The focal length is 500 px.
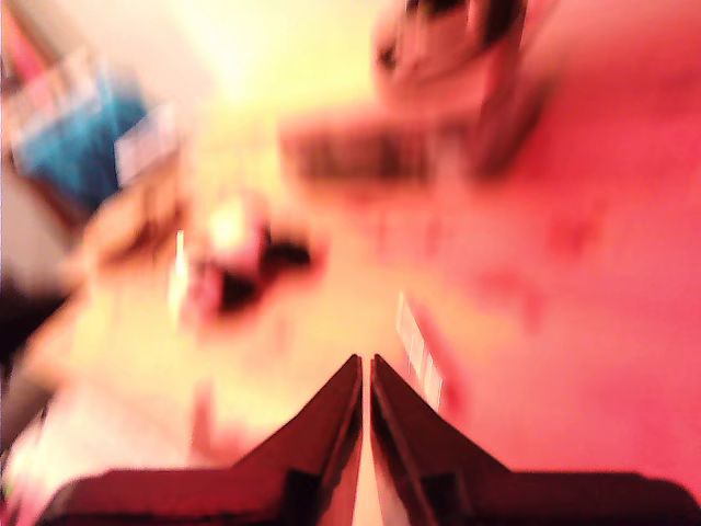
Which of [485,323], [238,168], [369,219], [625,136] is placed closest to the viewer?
[485,323]

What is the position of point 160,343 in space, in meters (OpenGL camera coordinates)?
(-0.231, -0.095, -0.588)

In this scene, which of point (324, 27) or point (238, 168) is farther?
point (238, 168)

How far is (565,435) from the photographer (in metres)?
0.32

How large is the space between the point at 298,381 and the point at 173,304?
267mm

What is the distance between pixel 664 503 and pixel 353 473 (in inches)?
2.80

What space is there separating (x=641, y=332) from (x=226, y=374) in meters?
0.37

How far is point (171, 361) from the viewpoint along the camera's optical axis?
1.819 ft

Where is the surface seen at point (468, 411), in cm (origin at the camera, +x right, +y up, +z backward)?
(7.9, -10.6, -35.5)

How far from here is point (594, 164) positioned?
473 millimetres

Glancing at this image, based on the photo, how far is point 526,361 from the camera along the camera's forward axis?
14.26 inches

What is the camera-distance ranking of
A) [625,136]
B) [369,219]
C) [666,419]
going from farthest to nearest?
[369,219] > [625,136] > [666,419]

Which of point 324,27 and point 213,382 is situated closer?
point 213,382

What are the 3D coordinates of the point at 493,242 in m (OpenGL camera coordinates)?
(0.126, 0.019, -0.459)

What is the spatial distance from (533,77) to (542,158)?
0.511 ft

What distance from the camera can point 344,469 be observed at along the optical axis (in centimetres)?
9.5

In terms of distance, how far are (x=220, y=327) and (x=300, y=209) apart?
7.41 inches

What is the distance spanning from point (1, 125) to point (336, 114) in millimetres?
1695

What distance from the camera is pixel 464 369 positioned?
38.0 cm

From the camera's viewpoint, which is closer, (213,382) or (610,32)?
(213,382)

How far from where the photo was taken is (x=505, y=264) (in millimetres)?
435

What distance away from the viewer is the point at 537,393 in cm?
34.2

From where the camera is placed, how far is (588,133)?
51.0cm
